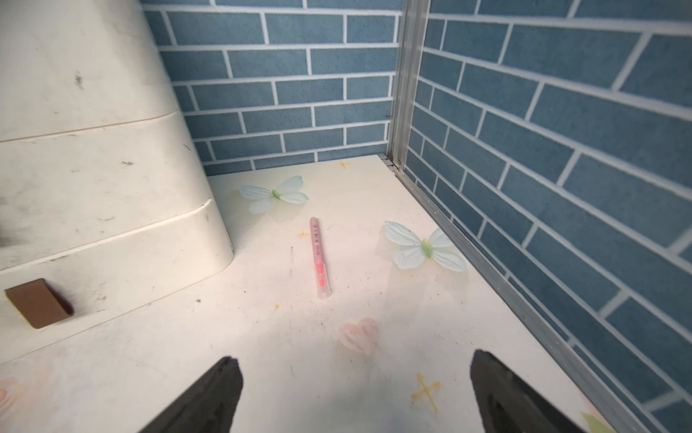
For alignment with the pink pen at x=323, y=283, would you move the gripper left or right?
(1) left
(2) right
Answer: 1
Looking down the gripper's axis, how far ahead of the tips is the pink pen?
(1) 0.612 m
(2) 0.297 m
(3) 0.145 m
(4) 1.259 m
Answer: 3
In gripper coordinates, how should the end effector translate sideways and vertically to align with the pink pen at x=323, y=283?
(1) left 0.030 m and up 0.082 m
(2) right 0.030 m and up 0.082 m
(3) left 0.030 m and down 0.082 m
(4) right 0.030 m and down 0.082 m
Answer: 3
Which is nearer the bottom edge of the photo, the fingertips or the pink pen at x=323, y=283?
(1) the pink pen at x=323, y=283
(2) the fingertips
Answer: 2
